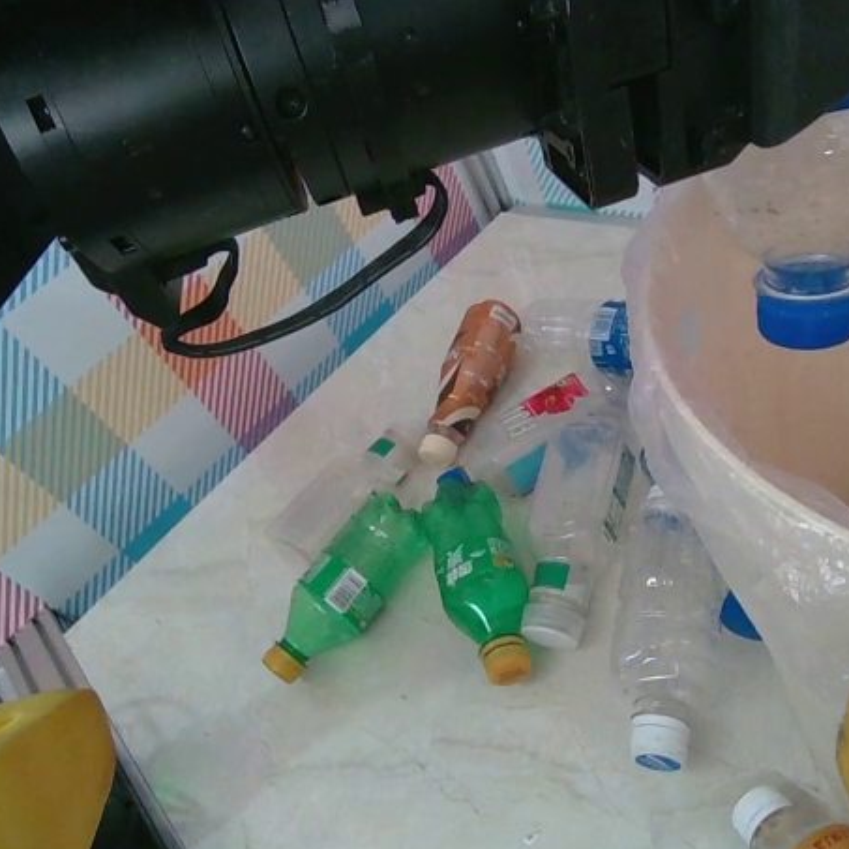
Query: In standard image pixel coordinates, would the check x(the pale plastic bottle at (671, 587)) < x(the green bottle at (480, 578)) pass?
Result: no
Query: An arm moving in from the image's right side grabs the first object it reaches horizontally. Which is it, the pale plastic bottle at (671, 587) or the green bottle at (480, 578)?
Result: the pale plastic bottle
